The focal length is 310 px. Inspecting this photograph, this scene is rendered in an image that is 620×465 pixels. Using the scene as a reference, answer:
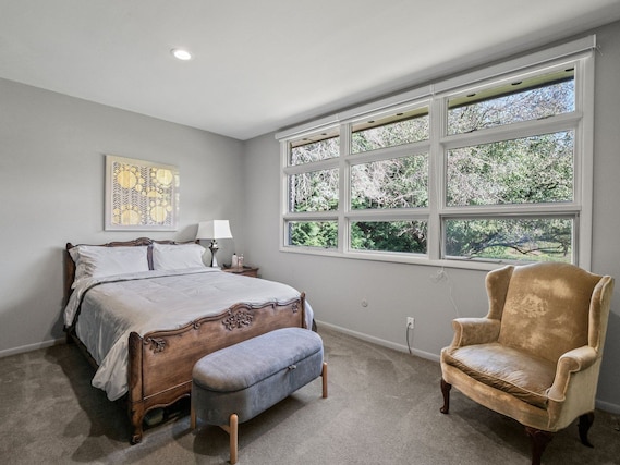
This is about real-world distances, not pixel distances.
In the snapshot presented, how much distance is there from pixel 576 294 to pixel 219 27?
2.94 metres

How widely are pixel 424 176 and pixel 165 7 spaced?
253cm

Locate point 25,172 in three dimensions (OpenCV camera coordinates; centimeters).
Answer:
(-276, -58, 290)

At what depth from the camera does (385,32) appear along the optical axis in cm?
224

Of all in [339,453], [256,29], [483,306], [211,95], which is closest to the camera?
[339,453]

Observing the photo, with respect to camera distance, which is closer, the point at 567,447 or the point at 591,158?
the point at 567,447

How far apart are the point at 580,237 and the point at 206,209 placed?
400cm

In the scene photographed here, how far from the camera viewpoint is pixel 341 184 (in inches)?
146

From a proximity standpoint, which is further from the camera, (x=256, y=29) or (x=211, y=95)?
(x=211, y=95)

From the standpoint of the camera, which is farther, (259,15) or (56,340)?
(56,340)

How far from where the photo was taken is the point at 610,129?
2.20 meters

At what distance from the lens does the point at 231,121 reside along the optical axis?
3.99 metres

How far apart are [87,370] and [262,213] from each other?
2798 mm

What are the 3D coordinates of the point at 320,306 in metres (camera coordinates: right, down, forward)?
(0.13, 0.92, 3.89)

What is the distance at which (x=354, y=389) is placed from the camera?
2419mm

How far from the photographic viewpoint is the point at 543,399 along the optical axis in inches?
64.0

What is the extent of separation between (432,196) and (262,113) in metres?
2.20

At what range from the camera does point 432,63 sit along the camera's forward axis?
2.70 meters

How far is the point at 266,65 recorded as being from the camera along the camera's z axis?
266 centimetres

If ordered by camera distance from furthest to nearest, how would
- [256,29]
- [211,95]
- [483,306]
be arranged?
[211,95] → [483,306] → [256,29]

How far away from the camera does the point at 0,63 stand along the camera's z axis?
2525mm

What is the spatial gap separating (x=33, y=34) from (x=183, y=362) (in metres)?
2.55

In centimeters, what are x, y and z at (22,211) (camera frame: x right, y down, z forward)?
(-279, -20, 290)
